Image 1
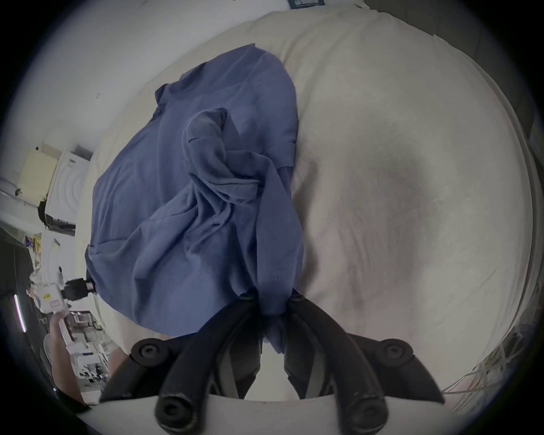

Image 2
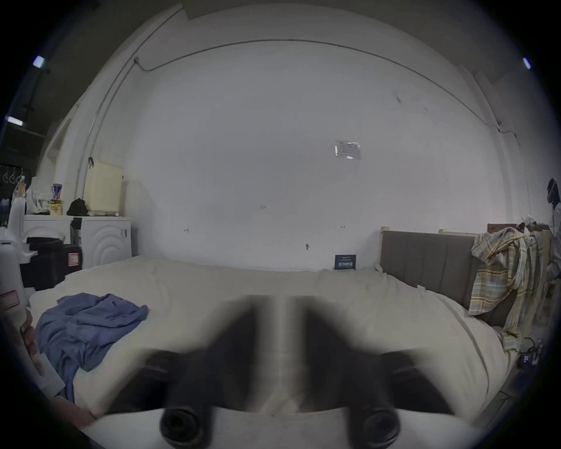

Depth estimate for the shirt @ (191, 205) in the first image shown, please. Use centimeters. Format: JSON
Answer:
{"answer_cm": 12.8}
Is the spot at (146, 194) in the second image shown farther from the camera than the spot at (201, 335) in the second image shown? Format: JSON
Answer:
{"answer": true}
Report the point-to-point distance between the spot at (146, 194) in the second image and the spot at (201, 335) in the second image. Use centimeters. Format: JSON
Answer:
{"answer_cm": 153.1}
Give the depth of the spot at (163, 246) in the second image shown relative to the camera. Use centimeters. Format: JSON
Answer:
{"answer_cm": 125.6}
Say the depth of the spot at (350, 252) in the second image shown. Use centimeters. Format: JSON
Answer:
{"answer_cm": 121.7}
